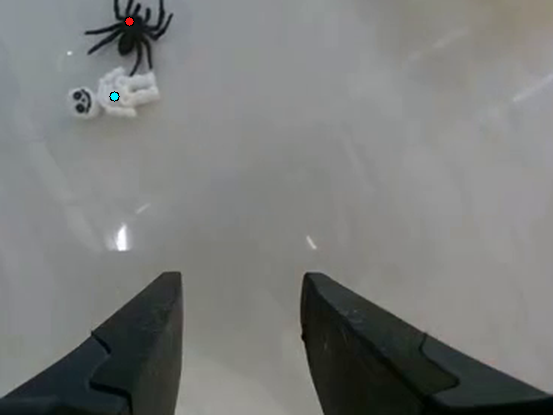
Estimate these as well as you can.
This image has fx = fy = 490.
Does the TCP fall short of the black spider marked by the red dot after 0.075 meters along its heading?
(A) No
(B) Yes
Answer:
B
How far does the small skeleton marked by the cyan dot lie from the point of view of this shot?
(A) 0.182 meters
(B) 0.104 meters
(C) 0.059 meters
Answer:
A
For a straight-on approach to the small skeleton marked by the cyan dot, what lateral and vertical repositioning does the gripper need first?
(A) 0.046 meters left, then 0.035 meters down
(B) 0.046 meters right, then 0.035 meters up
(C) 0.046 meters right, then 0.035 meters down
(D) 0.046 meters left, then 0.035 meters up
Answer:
D
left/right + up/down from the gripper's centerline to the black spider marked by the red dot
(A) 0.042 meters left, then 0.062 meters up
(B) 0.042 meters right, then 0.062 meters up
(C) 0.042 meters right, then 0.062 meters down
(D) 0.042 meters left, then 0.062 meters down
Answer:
A
